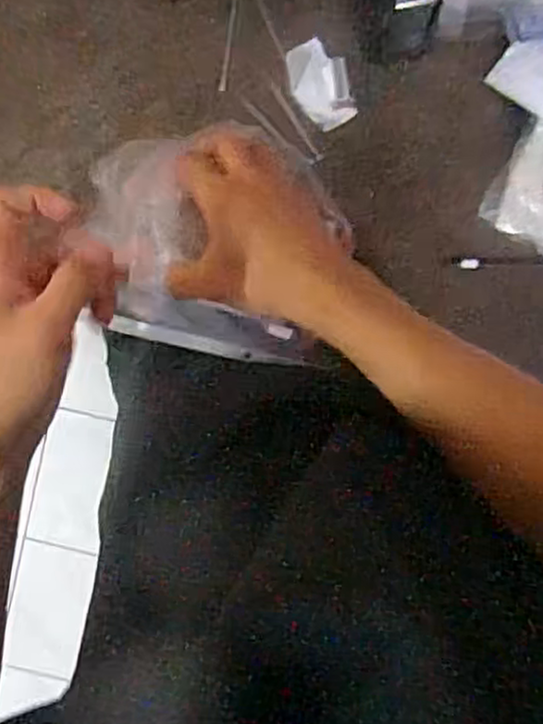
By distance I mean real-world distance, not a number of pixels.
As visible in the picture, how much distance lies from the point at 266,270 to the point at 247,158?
0.090m

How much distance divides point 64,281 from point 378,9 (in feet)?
1.410

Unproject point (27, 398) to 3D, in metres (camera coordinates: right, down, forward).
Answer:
(-0.137, 0.021, 0.388)

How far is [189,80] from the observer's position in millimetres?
647

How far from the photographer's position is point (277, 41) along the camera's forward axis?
0.645 metres

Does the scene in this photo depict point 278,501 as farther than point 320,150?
No

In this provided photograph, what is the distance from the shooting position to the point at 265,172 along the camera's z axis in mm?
475

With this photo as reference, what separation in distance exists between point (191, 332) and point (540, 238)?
35.8 cm

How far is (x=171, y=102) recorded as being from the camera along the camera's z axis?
0.649 m

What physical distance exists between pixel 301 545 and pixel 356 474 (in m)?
0.060

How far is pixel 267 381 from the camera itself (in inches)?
18.50

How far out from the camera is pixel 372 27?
647mm

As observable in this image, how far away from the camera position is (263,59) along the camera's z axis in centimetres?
64.9

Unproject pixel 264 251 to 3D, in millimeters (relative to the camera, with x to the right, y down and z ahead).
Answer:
(-5, -69, 446)

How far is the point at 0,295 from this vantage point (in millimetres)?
369

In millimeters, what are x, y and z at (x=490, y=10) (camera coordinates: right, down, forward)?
(190, -306, 629)

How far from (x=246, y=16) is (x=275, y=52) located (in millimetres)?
39

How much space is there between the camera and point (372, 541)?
46.8cm

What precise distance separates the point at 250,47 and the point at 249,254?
29.8cm

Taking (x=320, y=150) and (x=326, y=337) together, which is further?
(x=320, y=150)

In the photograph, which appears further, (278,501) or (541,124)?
(541,124)
